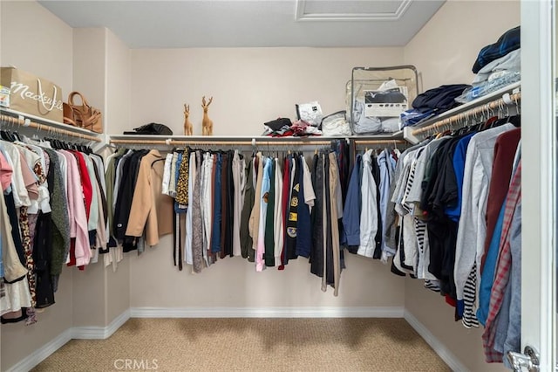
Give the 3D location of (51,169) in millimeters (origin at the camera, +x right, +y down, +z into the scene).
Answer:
(-1359, -96, 1592)

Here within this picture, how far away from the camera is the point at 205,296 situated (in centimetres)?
260

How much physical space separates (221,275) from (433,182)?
2061mm

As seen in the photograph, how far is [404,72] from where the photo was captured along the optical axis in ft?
8.08

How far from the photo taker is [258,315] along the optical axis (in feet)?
8.42

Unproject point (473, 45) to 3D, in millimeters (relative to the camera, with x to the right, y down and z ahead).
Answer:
(1249, -897, 1705)

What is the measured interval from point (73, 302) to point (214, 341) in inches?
49.7

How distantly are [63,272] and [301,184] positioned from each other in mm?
2064

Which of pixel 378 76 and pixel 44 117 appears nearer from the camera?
pixel 44 117

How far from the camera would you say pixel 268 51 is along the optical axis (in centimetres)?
260

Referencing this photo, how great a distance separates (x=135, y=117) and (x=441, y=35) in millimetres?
2763

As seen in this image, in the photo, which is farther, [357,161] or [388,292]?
[388,292]

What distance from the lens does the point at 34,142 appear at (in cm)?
161

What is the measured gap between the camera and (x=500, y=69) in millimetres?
1185

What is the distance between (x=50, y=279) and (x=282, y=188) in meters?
1.58

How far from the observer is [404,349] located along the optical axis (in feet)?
6.81

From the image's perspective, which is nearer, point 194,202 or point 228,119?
point 194,202

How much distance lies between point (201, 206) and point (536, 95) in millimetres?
2012

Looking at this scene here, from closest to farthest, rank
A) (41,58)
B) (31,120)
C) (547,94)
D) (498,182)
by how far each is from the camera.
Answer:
(547,94) → (498,182) → (31,120) → (41,58)

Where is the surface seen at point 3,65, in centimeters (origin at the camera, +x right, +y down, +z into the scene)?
(-179, -78, 173)

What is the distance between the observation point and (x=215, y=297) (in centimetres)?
260

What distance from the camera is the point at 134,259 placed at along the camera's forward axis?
2600 mm

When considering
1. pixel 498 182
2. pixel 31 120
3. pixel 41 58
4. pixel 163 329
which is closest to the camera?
pixel 498 182
